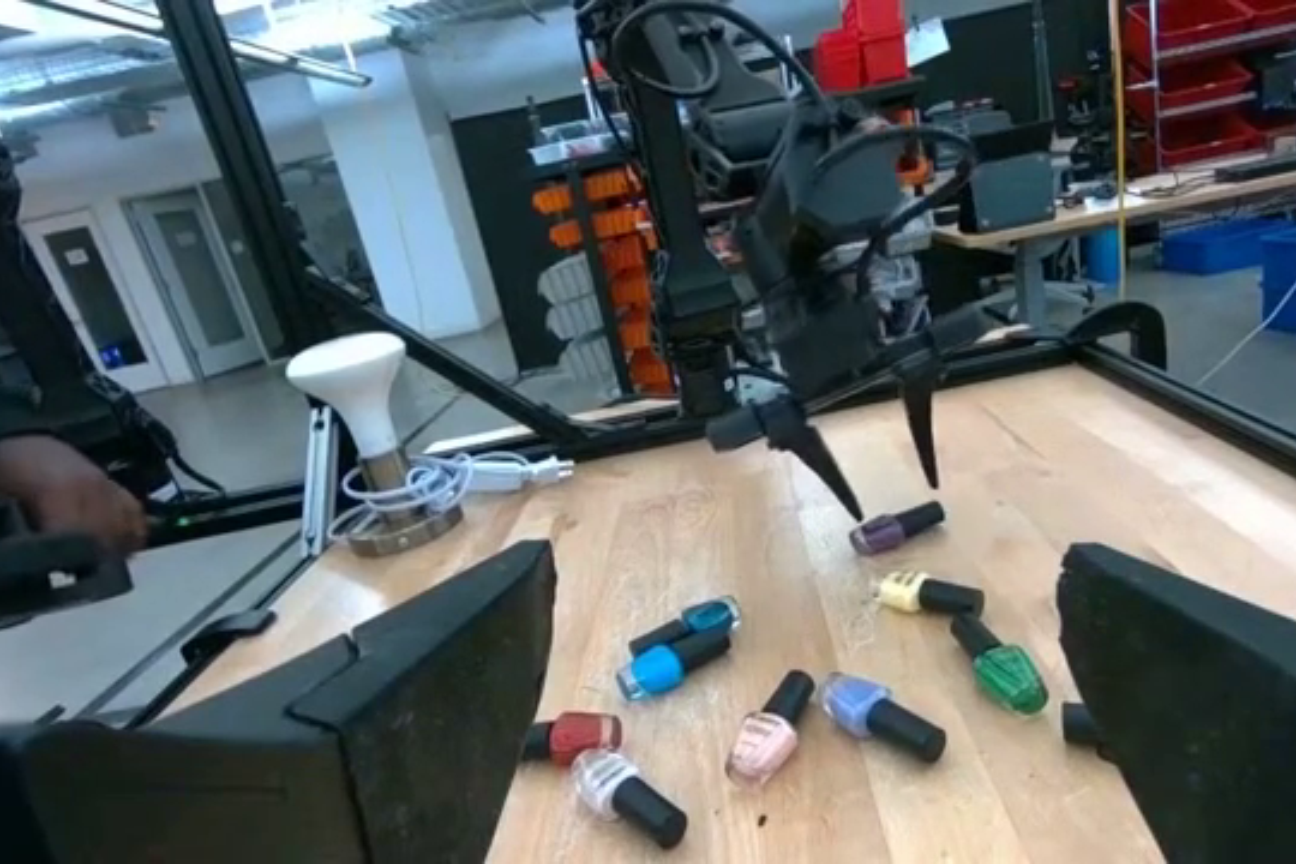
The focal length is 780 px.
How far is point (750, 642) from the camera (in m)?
0.428
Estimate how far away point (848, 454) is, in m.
0.657
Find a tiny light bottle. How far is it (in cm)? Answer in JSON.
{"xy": [766, 735], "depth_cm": 33.4}
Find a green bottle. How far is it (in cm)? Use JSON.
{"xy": [1006, 675], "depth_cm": 33.9}
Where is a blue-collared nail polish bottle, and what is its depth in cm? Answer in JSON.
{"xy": [656, 673], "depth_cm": 39.4}
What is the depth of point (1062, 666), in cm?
35.6
